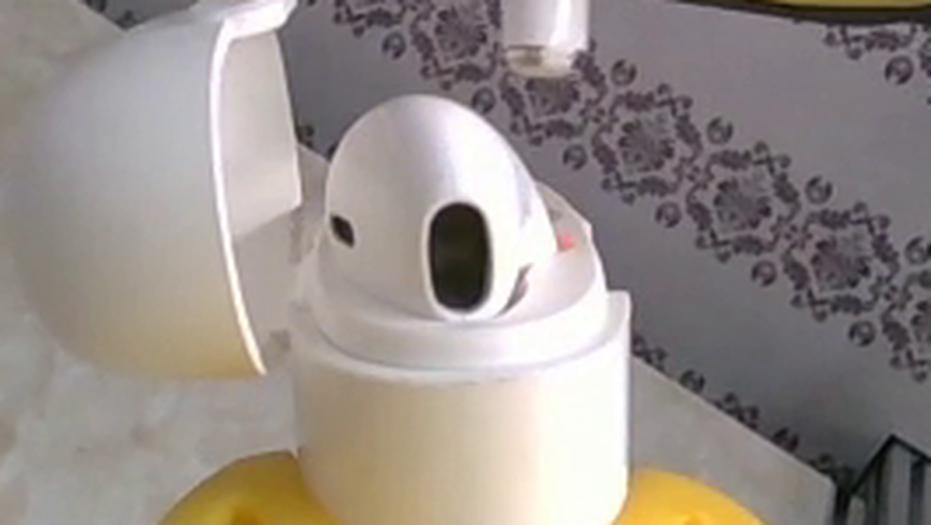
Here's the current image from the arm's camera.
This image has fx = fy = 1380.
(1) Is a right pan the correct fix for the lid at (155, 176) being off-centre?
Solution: no
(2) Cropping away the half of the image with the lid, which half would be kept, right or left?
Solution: right
